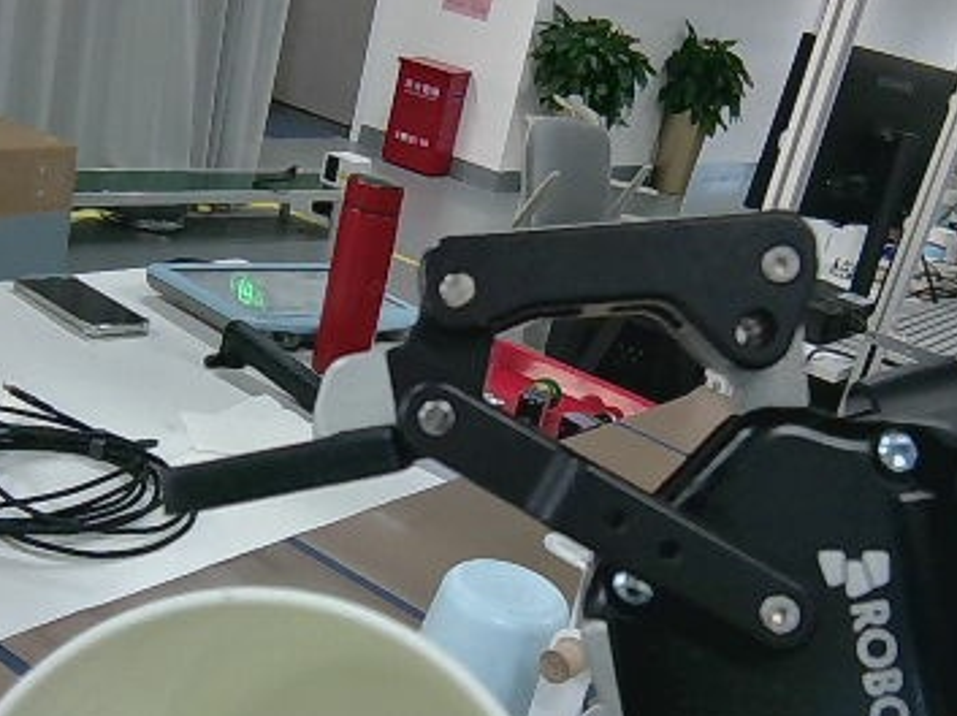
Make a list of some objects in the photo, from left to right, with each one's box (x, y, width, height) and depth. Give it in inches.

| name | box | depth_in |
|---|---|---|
| smartphone | [14, 277, 135, 62] | 55.0 |
| digital scale | [146, 263, 272, 81] | 59.7 |

